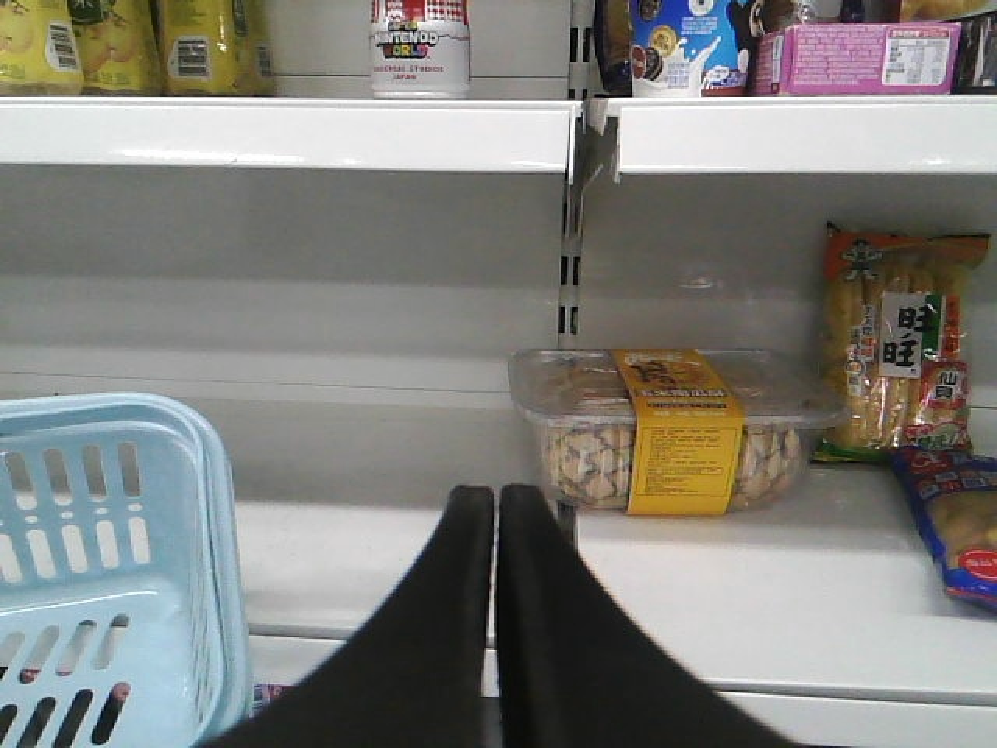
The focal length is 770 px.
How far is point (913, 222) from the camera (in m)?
0.672
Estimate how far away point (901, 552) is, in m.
0.527
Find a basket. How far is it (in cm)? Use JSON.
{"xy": [126, 642], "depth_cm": 38.9}
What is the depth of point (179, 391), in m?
0.801
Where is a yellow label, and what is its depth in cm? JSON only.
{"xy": [690, 419], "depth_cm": 52.8}
